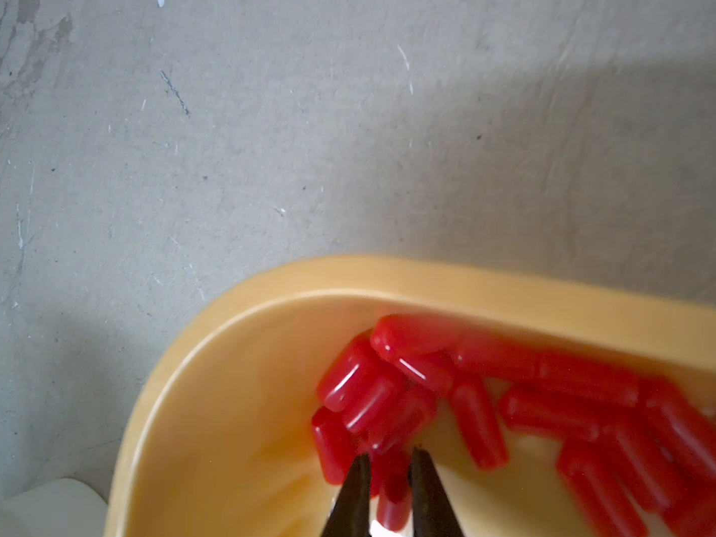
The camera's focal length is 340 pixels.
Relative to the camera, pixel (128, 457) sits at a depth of 0.067 meters.
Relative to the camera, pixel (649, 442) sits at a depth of 0.072 meters.
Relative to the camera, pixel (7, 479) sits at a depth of 0.213 meters.
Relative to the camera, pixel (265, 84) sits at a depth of 0.147 meters.
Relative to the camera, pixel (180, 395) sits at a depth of 0.066 meters.
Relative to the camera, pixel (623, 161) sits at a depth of 0.088 meters.
